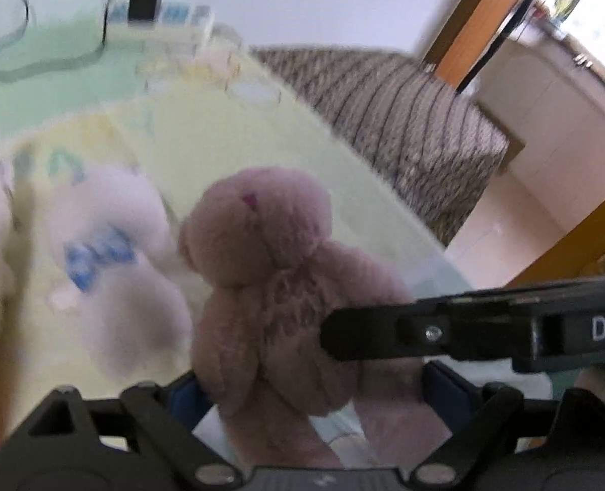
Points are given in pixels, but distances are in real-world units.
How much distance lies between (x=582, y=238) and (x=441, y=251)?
1.126m

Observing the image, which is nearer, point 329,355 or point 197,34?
point 329,355

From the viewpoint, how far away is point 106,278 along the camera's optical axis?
0.231 metres

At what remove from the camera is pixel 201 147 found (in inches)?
13.18

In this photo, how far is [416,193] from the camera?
742 millimetres

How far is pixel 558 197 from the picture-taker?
1.937 metres

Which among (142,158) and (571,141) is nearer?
(142,158)

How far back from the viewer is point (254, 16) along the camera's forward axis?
2.226 ft

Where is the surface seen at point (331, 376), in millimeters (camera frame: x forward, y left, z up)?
(134, -11, -49)

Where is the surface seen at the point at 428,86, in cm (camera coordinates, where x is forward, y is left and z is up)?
(95.7, -34.9, 45.7)

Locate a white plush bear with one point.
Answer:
(115,262)

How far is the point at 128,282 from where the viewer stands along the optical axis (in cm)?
23.6

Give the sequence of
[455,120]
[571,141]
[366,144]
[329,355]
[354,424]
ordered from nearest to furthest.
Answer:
[329,355], [354,424], [366,144], [455,120], [571,141]

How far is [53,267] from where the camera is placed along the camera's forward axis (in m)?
0.222

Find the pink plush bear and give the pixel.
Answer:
(266,292)

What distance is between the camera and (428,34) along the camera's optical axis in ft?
3.510

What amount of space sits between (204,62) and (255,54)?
0.359 metres

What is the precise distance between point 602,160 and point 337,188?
2160 mm

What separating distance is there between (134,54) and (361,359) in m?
0.465
